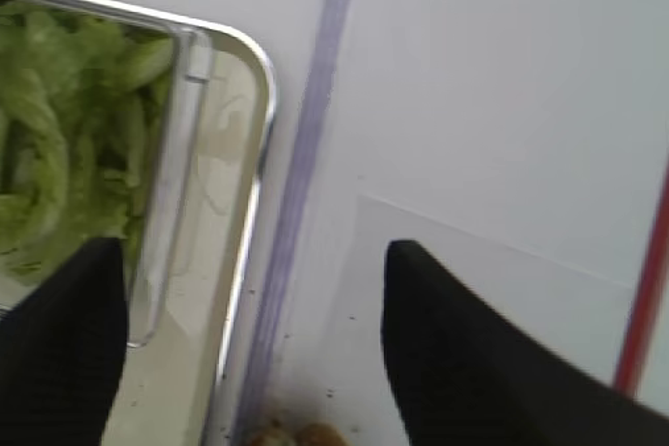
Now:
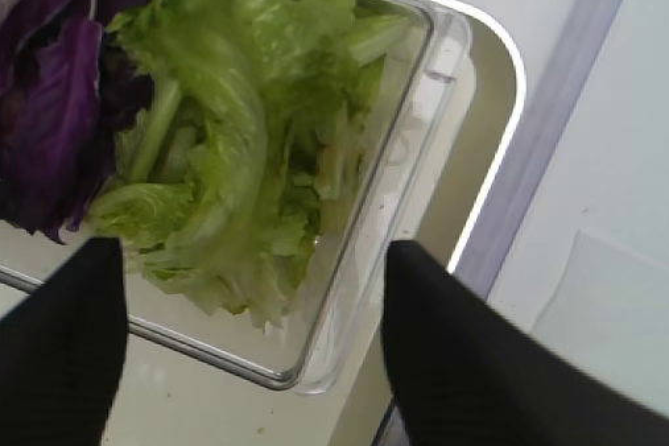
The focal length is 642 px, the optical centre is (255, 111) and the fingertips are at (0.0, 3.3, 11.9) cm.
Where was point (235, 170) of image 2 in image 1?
[61, 174]
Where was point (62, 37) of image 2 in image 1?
out of view
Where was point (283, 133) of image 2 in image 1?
[73, 135]
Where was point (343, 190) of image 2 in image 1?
[144, 178]
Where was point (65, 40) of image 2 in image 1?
out of view
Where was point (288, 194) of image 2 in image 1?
[103, 187]
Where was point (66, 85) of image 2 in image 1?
out of view
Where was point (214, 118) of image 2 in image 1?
[39, 135]
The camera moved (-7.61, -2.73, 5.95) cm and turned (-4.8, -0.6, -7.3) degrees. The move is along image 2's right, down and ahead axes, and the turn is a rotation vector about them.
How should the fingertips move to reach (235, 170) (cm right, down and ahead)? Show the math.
Same point in image 1: (61, 174)
Lens distortion: small
With the camera's turn undone = (61, 174) rotated by (4.8, 0.6, 7.3) degrees = (66, 96)
Parallax in x = 66 - 235 = -169 px
Pixels from centre = 66 - 255 = -189 px
Depth = (focal length * move right - pixels from centre * move ahead) / parallax = (642 * (-7.61) - (-189) * 5.95) / (-169) = (-4885.62 - (-1124.55)) / (-169) = -3761.07 / (-169) = 22.3 cm
Right of the camera = (x - centre x) * depth / focal length = (235 - 255) * 22.3 / 642 = -0.7 cm
Down from the camera = (y - centre y) * depth / focal length = (170 - 111) * 22.3 / 642 = 2.0 cm
Offset = (right, down, depth) - fingertips = (-0.7, 2.0, 22.3) - (0.0, 3.3, 11.9) = (-0.7, -1.3, 10.4) cm
Is that point where the fingertips would close? no
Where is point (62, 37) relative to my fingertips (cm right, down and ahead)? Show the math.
Same point in image 1: out of view, so can't triangulate
Depth ~ 22.9 cm
Right of the camera = (x - centre x) * depth / focal length = (62 - 255) * 22.9 / 642 = -6.9 cm
Down from the camera = (y - centre y) * depth / focal length = (37 - 111) * 22.9 / 642 = -2.6 cm
Offset = (right, down, depth) - fingertips = (-6.9, -2.6, 22.9) - (0.0, 3.3, 11.9) = (-6.9, -5.9, 11.0) cm
Is that point where the fingertips would close? no
